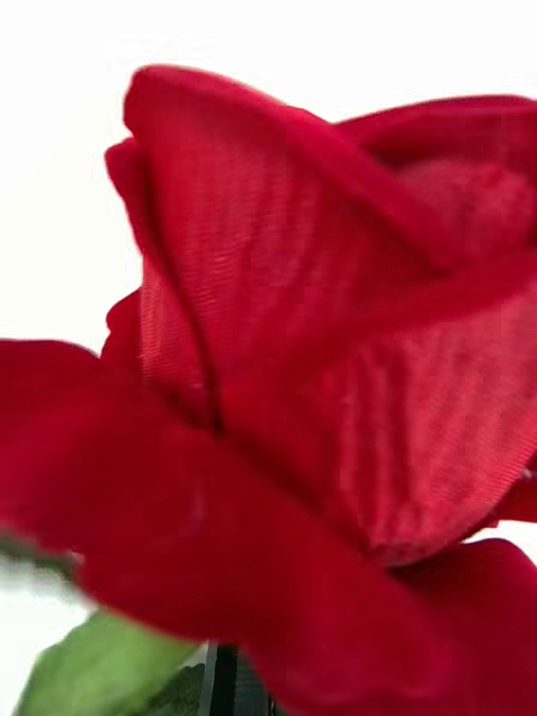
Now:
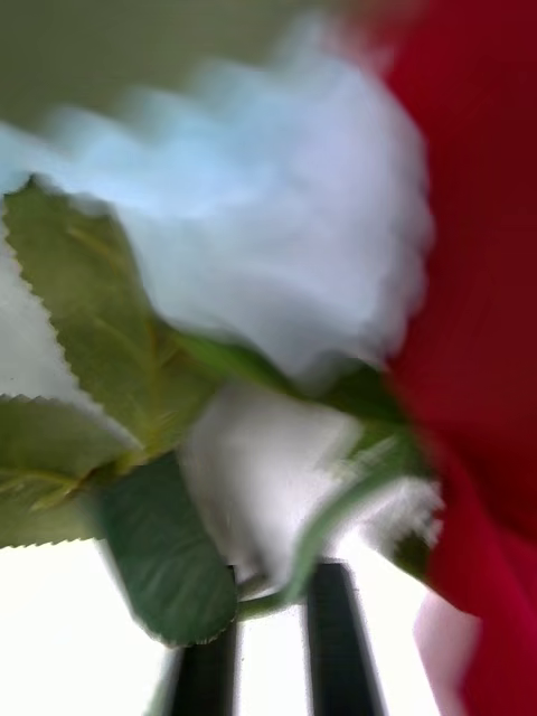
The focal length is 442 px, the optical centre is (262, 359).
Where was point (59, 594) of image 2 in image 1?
out of view
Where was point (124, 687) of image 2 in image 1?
out of view
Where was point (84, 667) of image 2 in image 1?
out of view
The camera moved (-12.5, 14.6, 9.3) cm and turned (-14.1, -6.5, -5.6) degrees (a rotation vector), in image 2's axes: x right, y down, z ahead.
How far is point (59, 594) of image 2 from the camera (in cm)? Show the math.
Match in image 1: out of view, so can't triangulate
Depth ≈ 10.7 cm
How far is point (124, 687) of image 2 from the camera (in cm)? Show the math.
Match in image 1: out of view, so can't triangulate
Depth ≈ 12.1 cm
